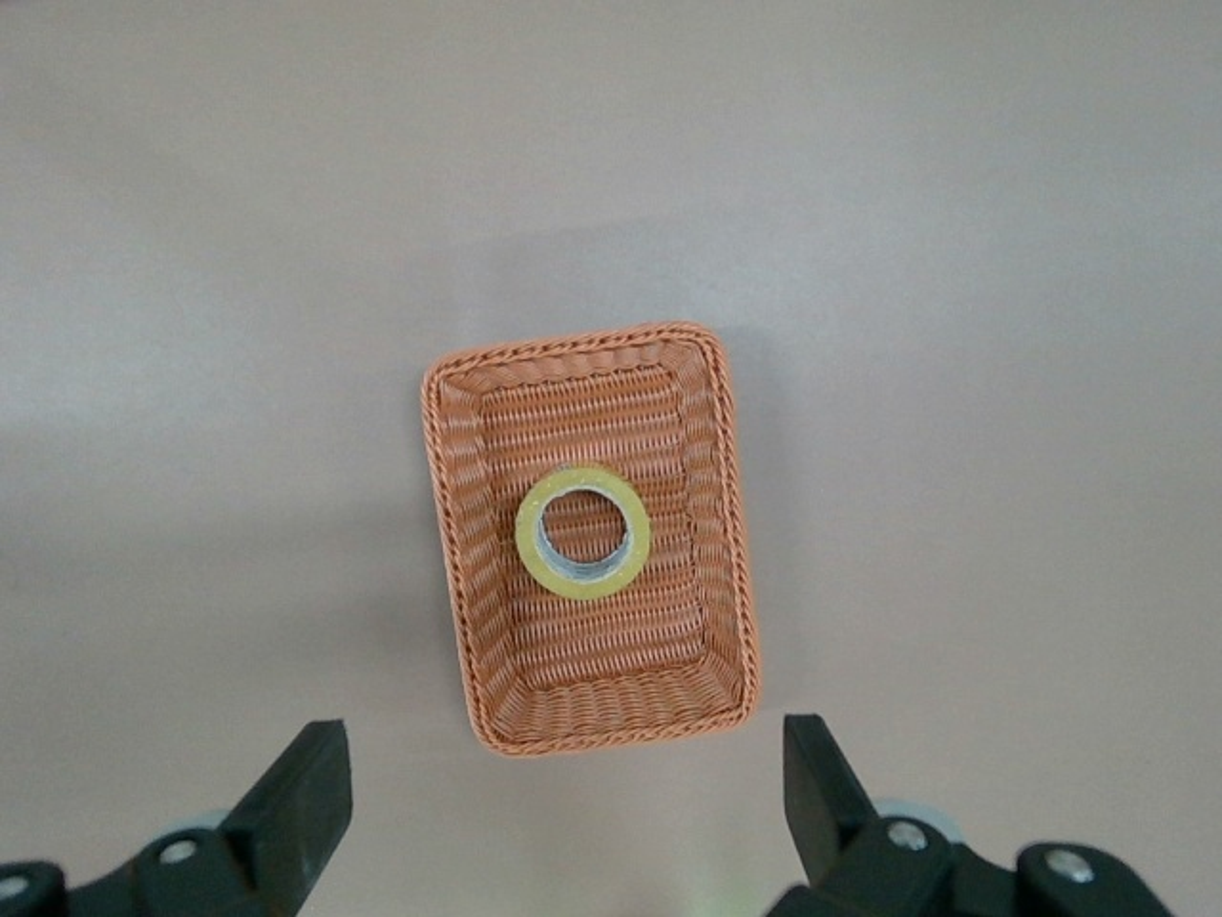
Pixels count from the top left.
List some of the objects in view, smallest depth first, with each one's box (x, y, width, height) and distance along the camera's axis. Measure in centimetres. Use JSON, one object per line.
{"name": "yellow tape roll", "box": [516, 466, 135, 134], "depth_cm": 62.0}
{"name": "brown wicker basket", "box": [422, 323, 338, 432], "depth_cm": 67.1}

